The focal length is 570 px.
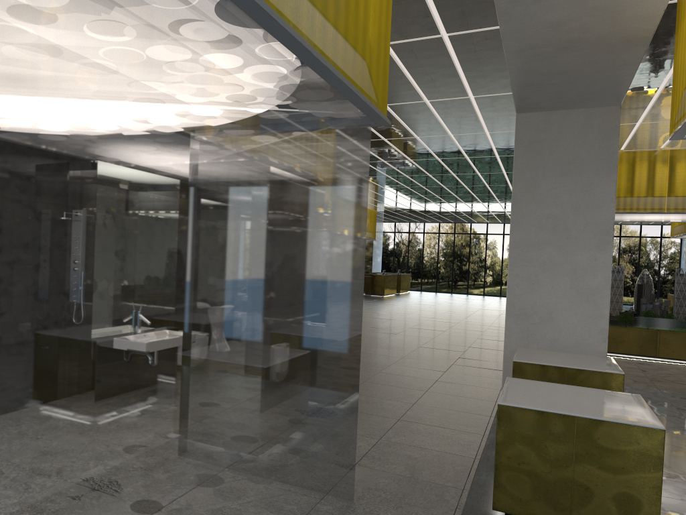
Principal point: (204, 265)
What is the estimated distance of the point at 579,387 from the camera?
21.0 ft

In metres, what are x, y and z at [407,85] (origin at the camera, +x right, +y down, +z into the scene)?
(3.97, -3.51, 11.11)

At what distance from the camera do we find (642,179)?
16106 mm

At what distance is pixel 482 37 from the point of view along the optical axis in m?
8.59

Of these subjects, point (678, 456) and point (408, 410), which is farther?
point (408, 410)

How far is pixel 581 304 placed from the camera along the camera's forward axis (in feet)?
33.7

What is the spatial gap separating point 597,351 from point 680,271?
11305 mm

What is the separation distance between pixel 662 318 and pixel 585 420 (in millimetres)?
16447

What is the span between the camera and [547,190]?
34.6 ft

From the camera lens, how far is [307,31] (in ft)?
12.7

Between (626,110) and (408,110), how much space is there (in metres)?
4.41

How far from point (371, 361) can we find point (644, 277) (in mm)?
12598

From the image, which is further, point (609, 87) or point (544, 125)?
point (544, 125)

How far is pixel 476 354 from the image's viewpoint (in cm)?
1585

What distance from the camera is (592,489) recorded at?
516 cm

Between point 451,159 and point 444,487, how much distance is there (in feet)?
48.9

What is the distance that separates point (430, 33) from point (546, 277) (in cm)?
512

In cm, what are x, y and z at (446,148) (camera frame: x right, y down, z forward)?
(723, -350, 1701)

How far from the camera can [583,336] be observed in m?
10.3

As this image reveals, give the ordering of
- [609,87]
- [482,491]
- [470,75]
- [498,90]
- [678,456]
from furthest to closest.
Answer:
[498,90], [470,75], [609,87], [678,456], [482,491]

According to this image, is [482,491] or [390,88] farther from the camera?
[390,88]

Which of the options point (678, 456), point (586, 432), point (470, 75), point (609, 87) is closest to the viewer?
point (586, 432)

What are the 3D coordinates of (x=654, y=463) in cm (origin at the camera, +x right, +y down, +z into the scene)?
(388, 170, 493)
